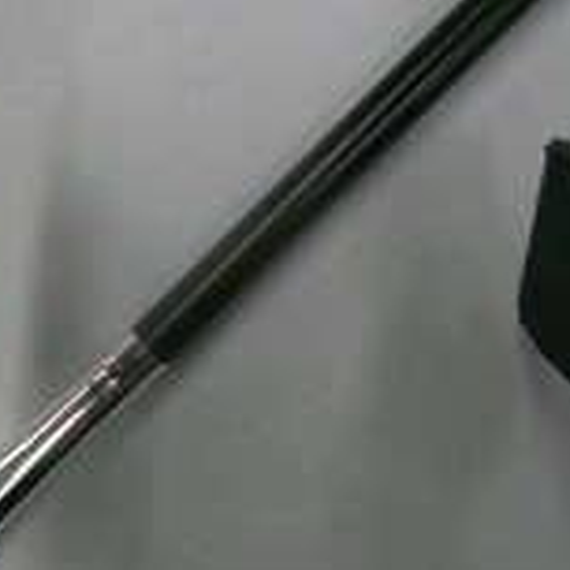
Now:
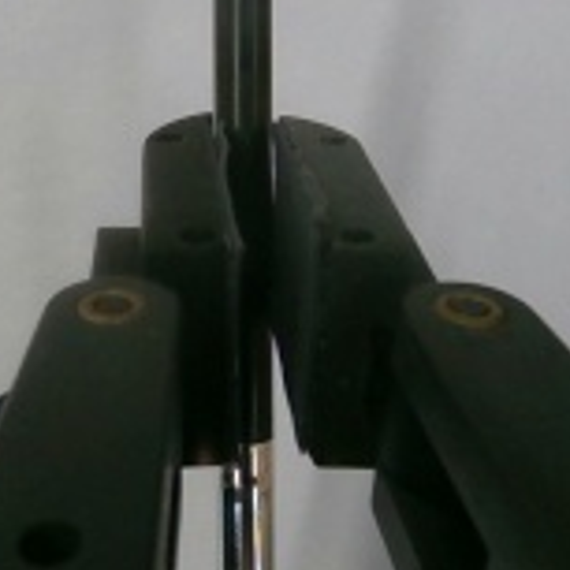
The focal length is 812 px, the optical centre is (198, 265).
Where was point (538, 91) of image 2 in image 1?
out of view
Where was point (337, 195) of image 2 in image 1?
on the gripper
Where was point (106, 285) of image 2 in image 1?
on the gripper
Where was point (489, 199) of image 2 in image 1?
out of view
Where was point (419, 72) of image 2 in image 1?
out of view
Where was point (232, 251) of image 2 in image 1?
on the gripper
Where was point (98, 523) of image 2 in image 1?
on the gripper
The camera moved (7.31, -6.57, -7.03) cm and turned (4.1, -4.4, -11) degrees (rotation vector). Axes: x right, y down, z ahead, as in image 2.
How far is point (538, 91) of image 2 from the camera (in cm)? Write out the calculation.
Same point in image 1: out of view, so can't triangulate
Depth by eye ≈ 17.2 cm
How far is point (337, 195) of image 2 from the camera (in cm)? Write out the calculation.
Same point in image 1: it moves with the camera, so can't triangulate
Depth by eye ≈ 9.4 cm
